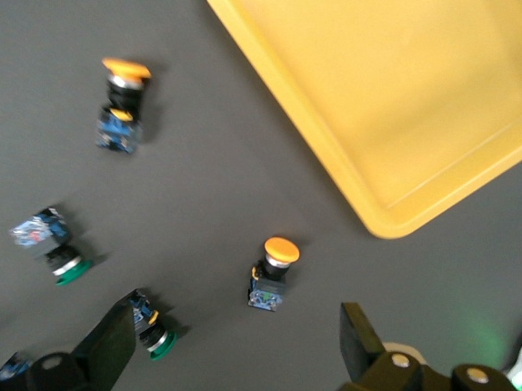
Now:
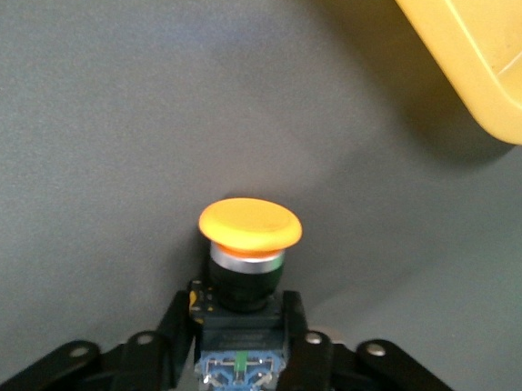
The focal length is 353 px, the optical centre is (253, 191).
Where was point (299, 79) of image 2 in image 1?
[308, 199]
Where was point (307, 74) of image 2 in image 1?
[311, 197]
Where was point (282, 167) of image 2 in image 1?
[297, 228]
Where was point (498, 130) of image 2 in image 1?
[374, 232]
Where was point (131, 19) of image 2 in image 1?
[252, 175]
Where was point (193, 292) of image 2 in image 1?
[254, 267]
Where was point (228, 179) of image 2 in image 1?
[276, 230]
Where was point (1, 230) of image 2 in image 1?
[193, 237]
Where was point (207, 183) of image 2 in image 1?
[268, 231]
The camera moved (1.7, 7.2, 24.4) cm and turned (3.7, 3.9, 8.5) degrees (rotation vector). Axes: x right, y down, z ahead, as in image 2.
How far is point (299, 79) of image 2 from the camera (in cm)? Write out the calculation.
In image 1: (308, 199)
Lens distortion: small
Without the rotation = (308, 199) rotated by (-3.7, -3.9, -8.5) degrees = (286, 215)
Disparity in y = 215 - 79 = 136 px
Pixels from centre = 215 - 191 = 24 px
Depth = (focal length * move down - pixels from centre * move ahead) / disparity = (353 * 7.2 - 24 * 24.4) / 136 = (2541.6 - 585.6) / 136 = 1956 / 136 = 14.4 cm
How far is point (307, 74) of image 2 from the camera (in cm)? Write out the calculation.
In image 1: (311, 197)
Lens distortion: small
Without the rotation = (311, 197) rotated by (-3.7, -3.9, -8.5) degrees = (289, 213)
Disparity in y = 213 - 74 = 139 px
Pixels from centre = 213 - 191 = 22 px
Depth = (focal length * move down - pixels from centre * move ahead) / disparity = (353 * 7.2 - 22 * 24.4) / 139 = (2541.6 - 536.8) / 139 = 2004.8 / 139 = 14.4 cm
